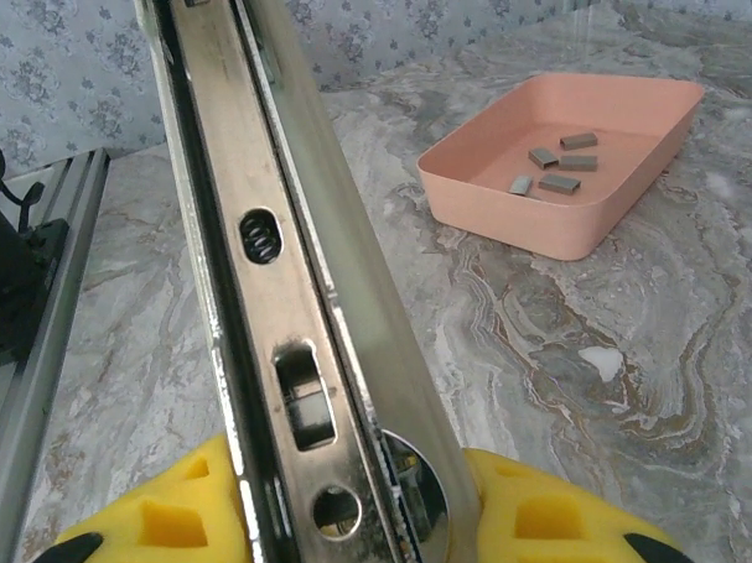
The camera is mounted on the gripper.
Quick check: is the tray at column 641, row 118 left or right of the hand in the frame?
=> Right.
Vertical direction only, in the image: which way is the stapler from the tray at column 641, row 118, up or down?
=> Down.
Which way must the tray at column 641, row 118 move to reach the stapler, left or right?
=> Left.
